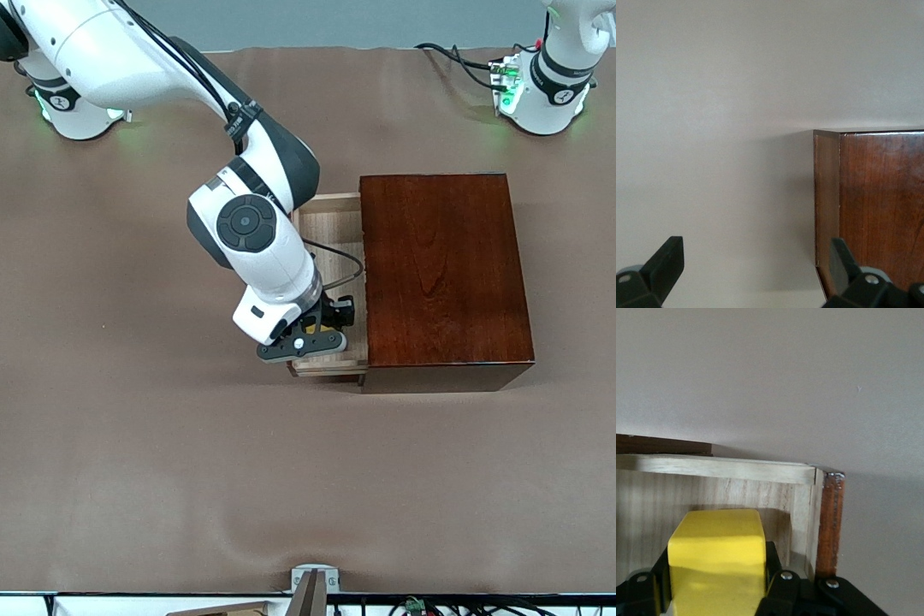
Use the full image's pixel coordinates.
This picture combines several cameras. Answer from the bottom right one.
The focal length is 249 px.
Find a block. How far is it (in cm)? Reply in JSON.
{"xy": [717, 555], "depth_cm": 12.6}
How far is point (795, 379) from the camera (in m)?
0.30
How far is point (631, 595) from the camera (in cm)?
10.2
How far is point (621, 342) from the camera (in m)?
0.36
